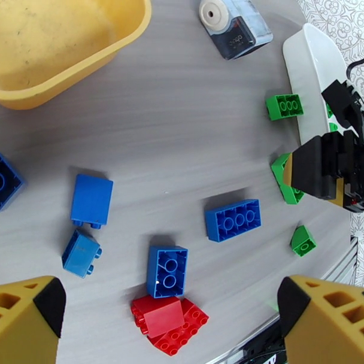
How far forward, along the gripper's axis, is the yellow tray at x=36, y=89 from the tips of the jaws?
Close to 0.091 m.
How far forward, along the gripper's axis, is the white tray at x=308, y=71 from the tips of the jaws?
Close to 0.276 m.
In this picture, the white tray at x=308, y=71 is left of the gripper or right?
From what I can see, right.
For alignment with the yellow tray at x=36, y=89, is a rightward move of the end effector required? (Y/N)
N
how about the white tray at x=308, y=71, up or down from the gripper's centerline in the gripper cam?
Camera frame says up.
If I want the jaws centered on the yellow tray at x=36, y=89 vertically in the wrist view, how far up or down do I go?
Estimate: 0.069 m up.
